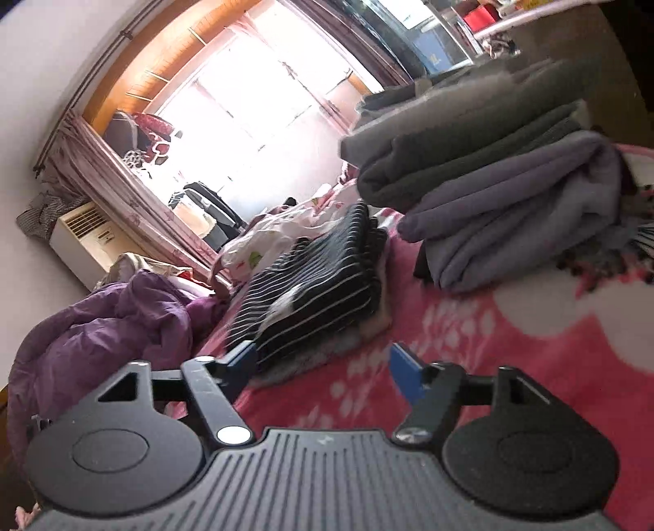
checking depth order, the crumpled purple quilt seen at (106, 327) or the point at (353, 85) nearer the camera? The crumpled purple quilt seen at (106, 327)
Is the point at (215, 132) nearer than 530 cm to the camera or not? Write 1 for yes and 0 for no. 1
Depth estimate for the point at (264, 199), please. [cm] 325.0 cm
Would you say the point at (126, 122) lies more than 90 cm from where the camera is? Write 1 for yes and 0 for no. 1
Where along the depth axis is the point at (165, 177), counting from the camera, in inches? 107.7 in
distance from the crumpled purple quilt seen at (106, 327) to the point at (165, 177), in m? 2.565 m
